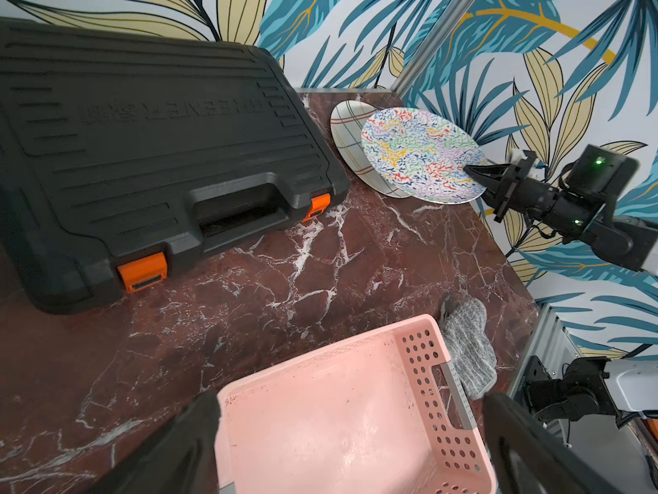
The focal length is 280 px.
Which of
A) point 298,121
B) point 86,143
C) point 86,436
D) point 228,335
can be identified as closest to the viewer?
point 86,436

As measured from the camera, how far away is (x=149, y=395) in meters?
0.286

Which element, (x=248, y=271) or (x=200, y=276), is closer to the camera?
(x=200, y=276)

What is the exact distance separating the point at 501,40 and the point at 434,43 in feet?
0.554

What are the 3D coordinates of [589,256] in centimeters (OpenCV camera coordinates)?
(64.1, 2.1, 63.2)

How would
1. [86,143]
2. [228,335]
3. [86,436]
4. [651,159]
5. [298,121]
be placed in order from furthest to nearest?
1. [651,159]
2. [298,121]
3. [228,335]
4. [86,143]
5. [86,436]

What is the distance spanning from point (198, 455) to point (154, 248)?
227 mm

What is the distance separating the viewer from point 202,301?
0.342 m

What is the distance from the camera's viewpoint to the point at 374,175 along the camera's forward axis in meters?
0.590

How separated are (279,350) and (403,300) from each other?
0.790ft

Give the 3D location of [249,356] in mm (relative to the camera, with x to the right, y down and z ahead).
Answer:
(-93, 123, 340)

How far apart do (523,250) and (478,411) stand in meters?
0.469

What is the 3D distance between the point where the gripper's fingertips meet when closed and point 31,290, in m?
0.271

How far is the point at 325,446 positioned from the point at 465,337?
0.962ft

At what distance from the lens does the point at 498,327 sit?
1.932 ft

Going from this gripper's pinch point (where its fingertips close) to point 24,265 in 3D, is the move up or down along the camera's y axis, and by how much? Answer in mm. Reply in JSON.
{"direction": "up", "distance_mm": 37}

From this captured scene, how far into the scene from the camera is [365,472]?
34.0 cm

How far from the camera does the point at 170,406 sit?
28.9cm

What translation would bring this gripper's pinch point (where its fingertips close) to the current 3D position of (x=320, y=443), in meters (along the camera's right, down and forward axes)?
(-0.016, 0.169, 0.237)

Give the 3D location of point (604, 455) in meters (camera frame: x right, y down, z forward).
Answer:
(0.617, 0.436, 0.572)

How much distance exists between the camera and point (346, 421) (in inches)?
13.98

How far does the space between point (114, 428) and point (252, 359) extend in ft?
0.426

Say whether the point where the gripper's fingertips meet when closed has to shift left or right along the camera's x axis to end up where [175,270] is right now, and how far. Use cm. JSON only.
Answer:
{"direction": "left", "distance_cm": 16.7}

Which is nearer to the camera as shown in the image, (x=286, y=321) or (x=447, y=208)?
(x=286, y=321)

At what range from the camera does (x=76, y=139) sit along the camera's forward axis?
27.7 centimetres

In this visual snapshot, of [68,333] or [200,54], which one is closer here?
[68,333]

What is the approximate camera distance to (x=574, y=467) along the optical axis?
5.8 cm
